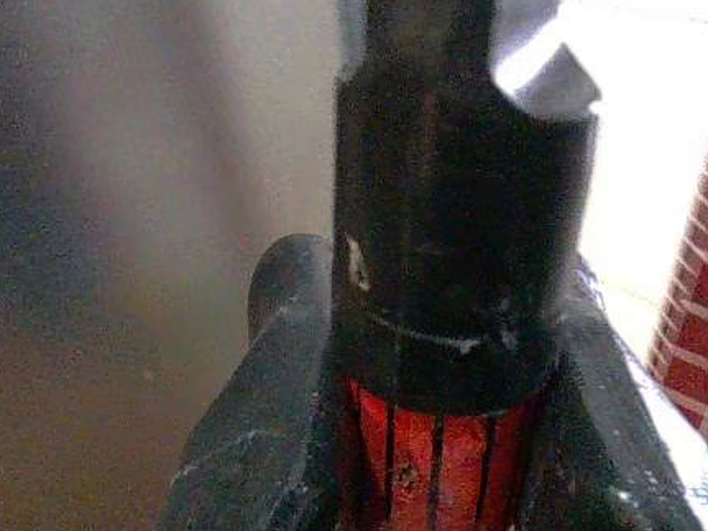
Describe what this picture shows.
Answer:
A close-up of a scuffed black cylindrical object above a red part with dark grooves, with dark gripper-like parts on both sides.
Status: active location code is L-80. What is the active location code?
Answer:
L-80
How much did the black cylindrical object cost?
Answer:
Can't tell from the photo.
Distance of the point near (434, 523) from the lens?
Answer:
0.073 m, roughly.
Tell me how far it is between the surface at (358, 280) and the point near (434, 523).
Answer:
Close to 0.030 m.
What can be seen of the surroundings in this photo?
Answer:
There is a blurry grey-brown surface on the left, and a bright area with red brick or tile on the right.
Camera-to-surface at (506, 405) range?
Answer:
Roughly 0.065 m from the viewpoint.
